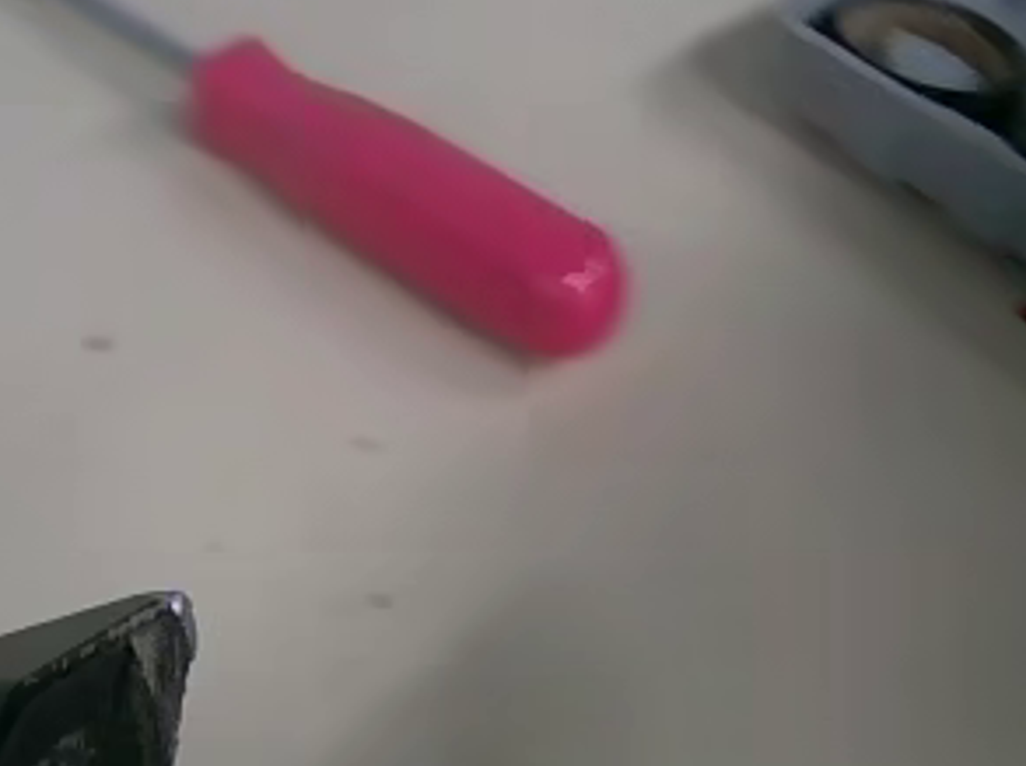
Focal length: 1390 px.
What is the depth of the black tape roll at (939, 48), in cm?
26.7
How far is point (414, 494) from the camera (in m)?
0.198
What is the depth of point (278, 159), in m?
0.226
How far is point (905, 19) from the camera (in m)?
0.272
